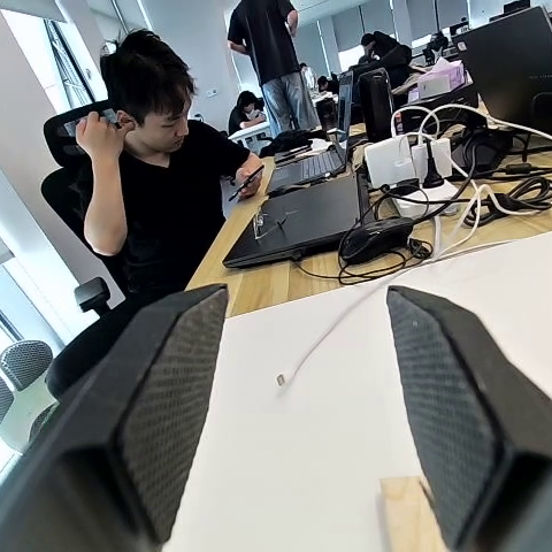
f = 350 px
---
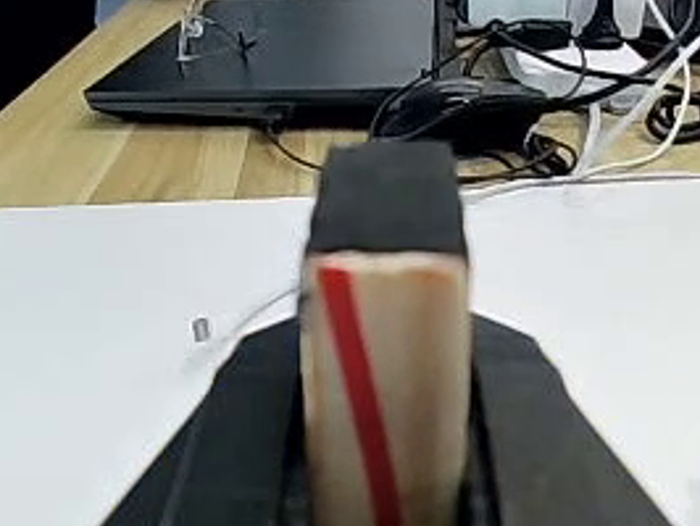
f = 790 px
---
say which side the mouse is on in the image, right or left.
right

